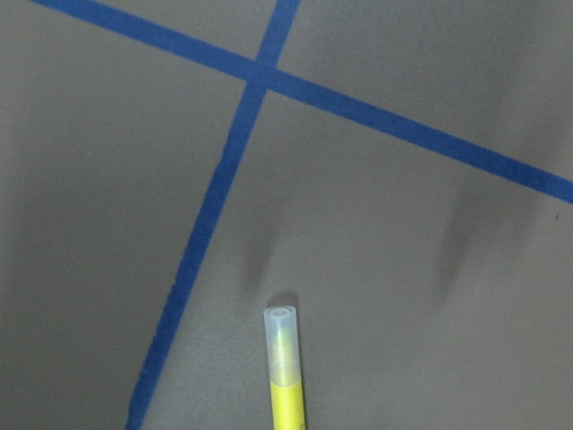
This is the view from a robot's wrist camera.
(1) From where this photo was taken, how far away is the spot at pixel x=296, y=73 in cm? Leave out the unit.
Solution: 19.9
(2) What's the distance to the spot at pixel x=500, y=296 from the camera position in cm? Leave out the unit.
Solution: 21.7
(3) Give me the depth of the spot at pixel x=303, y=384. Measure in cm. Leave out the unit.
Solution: 22.4
